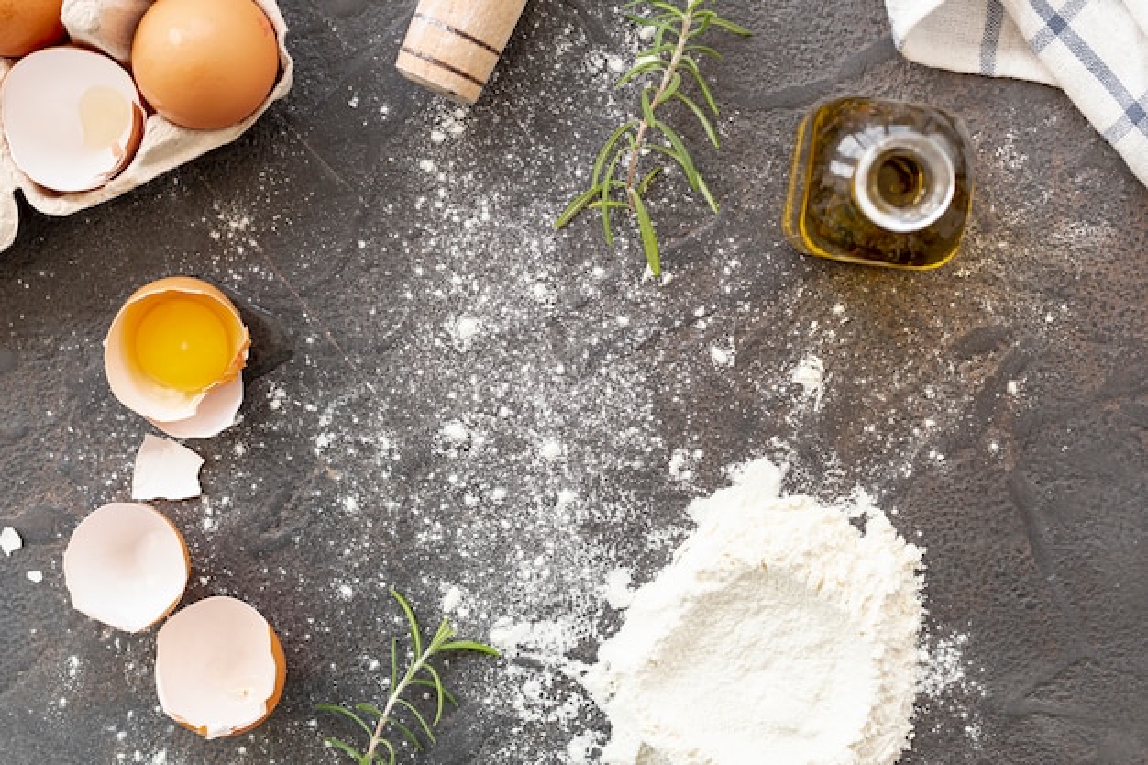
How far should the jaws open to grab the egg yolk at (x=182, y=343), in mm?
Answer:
33 mm.
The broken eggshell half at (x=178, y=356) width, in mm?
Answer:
49 mm.
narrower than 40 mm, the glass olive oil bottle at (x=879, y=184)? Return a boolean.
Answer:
False
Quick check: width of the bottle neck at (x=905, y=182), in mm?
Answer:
31 mm.
